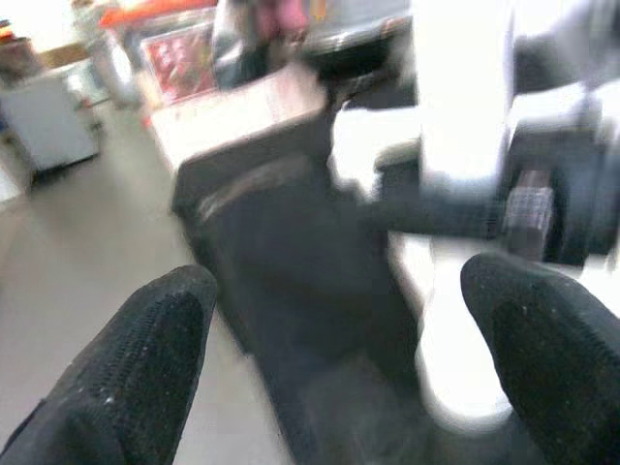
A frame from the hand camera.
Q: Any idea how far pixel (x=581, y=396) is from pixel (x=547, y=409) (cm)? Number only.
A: 0.9
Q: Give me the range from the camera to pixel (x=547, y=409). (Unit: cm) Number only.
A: 7.1
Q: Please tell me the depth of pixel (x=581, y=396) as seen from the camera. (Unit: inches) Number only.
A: 2.5
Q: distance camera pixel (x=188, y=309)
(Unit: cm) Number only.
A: 8.4
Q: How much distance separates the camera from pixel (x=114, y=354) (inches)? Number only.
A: 2.5
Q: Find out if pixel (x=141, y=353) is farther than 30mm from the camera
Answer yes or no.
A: yes
